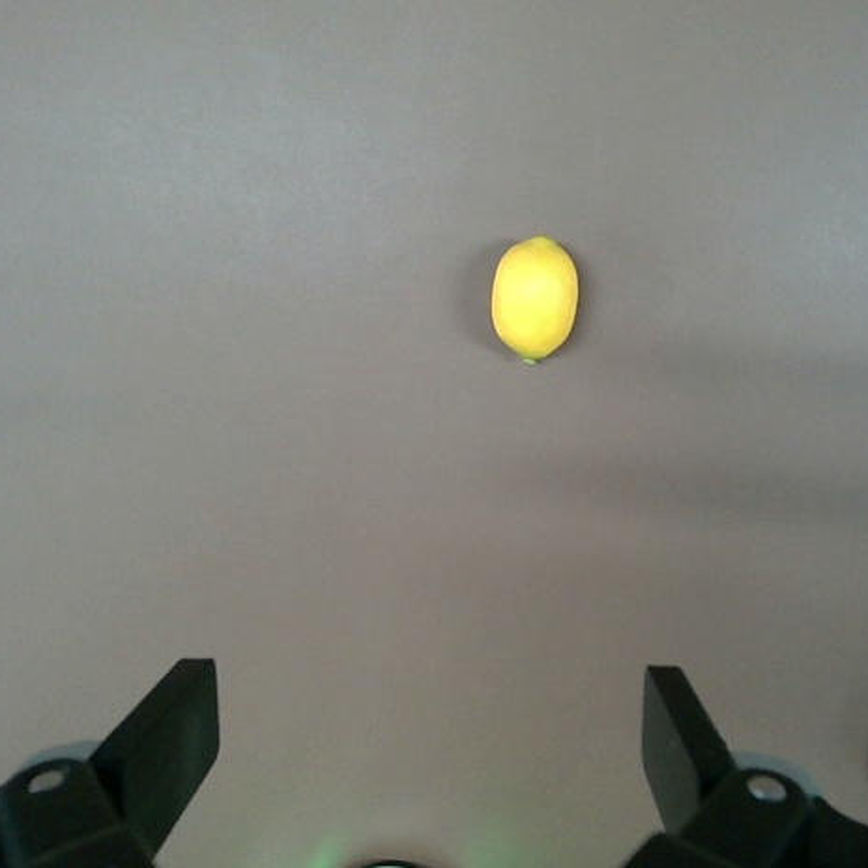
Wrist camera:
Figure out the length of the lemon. It's about 89mm long.
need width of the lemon Around 60mm, I'd say.
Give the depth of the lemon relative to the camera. About 508mm.
